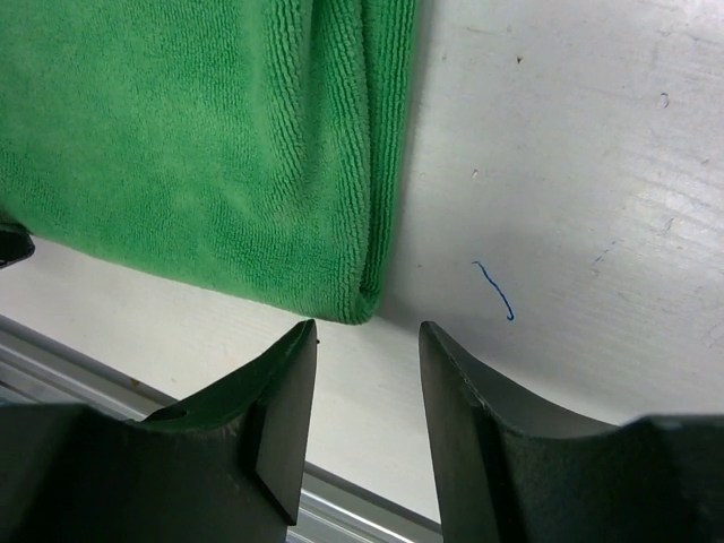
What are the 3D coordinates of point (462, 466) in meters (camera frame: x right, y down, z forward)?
(0.016, 0.034, 0.079)

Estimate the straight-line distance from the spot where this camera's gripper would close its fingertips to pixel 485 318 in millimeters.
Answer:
40

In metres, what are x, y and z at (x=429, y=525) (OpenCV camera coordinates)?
(0.029, 0.124, 0.222)

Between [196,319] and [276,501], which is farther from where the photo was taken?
[196,319]

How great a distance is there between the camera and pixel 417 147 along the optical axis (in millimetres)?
130

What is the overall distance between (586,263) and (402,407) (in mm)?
96

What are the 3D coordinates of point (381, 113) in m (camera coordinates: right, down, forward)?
(0.003, -0.045, 0.122)

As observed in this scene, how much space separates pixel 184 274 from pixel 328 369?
0.070 meters

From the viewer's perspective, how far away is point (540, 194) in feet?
0.408

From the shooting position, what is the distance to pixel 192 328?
209 millimetres

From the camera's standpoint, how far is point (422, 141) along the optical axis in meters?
0.129

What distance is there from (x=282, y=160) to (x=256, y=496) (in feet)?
0.292

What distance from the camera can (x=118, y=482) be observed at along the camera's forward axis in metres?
0.039

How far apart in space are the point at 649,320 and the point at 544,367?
3.6cm

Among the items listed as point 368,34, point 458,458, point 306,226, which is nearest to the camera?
point 458,458

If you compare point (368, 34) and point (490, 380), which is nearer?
point (490, 380)

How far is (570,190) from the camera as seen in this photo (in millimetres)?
121

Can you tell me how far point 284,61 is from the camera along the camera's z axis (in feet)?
0.366

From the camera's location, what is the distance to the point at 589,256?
128 mm

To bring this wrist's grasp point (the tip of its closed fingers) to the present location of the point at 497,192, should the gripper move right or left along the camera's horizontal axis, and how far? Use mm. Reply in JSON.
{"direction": "right", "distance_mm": 38}

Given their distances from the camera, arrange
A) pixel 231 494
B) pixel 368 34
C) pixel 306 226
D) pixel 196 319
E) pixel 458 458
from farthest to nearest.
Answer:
pixel 196 319 > pixel 306 226 > pixel 368 34 > pixel 458 458 > pixel 231 494

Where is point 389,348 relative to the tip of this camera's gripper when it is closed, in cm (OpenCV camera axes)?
(0.9, 0.9, 2.3)

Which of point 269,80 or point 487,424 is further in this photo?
point 269,80

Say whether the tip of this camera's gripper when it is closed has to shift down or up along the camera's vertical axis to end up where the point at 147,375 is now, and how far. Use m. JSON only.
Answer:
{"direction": "down", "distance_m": 0.035}

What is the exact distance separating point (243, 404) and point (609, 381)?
4.80 inches

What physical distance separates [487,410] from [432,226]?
0.250ft

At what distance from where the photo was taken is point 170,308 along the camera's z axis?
20.8cm
